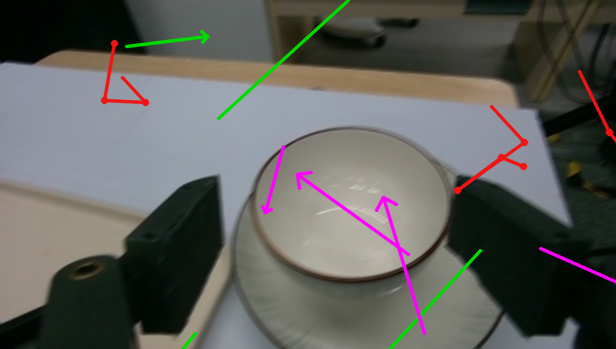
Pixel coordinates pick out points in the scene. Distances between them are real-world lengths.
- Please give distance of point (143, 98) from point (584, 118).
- About 1319 millimeters.
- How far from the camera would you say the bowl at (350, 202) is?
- Estimated at 231 millimeters.
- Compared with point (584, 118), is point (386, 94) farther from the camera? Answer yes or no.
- No.
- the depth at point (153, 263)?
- That's 62 millimeters.
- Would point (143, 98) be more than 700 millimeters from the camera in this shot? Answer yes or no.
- No.
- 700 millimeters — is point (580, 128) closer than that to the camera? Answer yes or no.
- No.
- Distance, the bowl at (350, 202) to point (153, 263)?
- I'd say 179 millimeters.
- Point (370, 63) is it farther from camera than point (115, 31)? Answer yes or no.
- Yes.
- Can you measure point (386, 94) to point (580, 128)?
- Just about 1231 millimeters.
